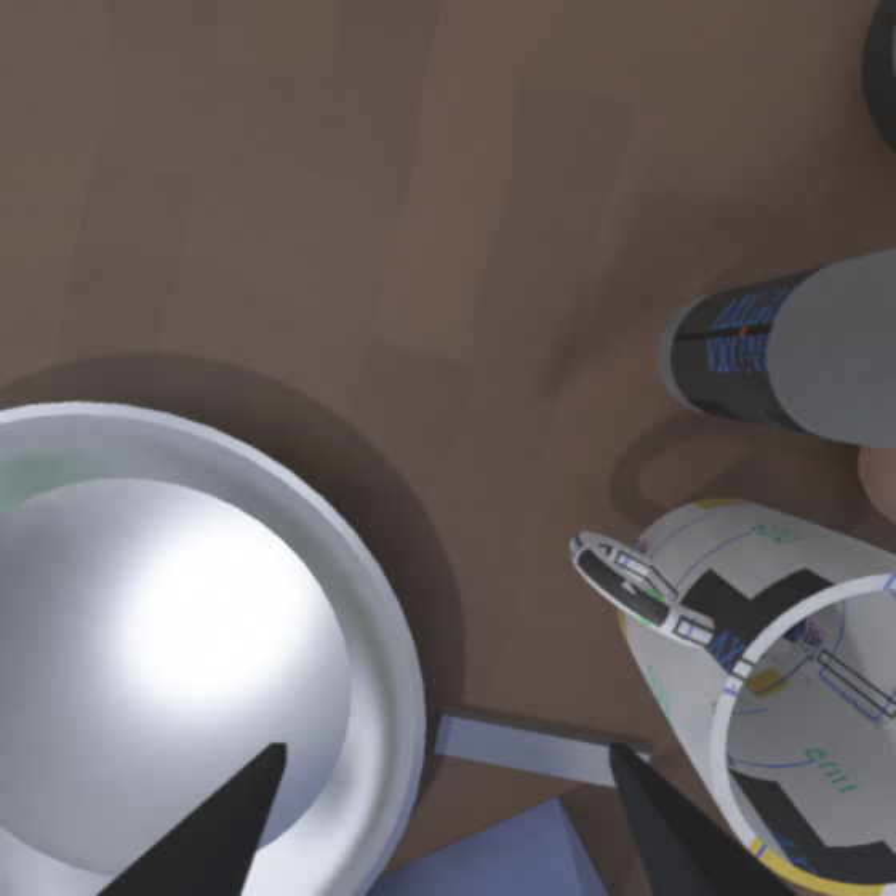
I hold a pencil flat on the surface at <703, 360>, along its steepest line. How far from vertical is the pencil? 0 degrees
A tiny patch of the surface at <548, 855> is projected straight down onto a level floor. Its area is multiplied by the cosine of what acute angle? 90 degrees
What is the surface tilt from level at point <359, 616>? 31 degrees
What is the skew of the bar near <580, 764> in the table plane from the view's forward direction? 76 degrees
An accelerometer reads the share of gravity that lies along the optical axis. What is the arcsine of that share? 82 degrees
